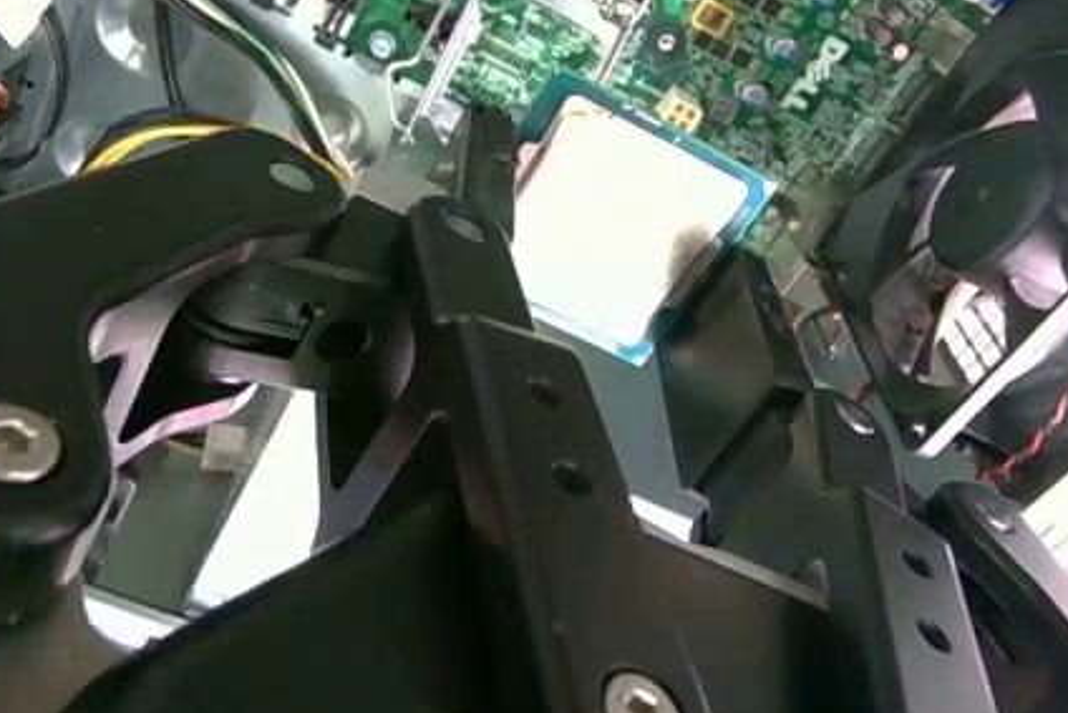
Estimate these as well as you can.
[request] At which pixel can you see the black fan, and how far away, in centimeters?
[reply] x=1033, y=250, 21 cm
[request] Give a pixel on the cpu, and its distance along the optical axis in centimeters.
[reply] x=625, y=215, 15 cm
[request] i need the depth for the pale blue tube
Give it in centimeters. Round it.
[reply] not in view
